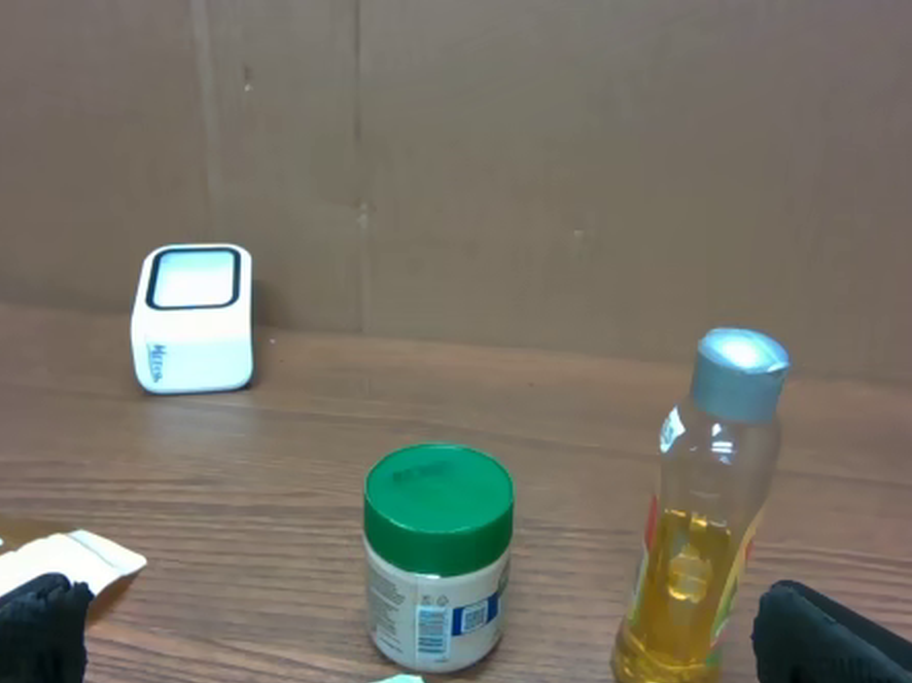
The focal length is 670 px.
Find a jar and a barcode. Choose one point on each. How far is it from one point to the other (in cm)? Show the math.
Jar: at (439, 492), depth ≈ 28.4 cm
Barcode: at (431, 616), depth ≈ 28.0 cm
Gap across the image ≈ 5.1 cm
Depth gap = 28.4 − 28.0 = 0.4 cm
Total distance = √(gap across the image² + depth gap²) = √(5.1² + 0.4²) = 5.1 cm
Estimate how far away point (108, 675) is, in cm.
29.4
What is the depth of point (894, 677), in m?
0.068
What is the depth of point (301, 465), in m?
0.448
